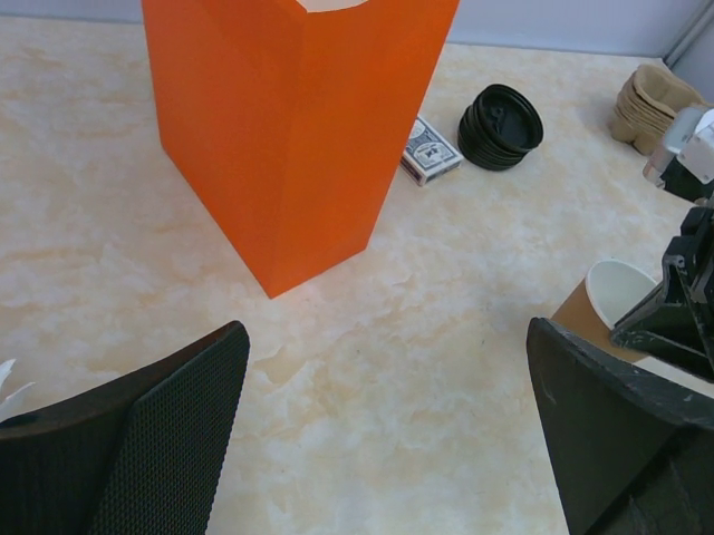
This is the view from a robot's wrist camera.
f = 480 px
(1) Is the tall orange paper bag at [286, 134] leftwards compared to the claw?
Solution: yes
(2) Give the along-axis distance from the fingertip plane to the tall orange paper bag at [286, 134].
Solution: 153 mm
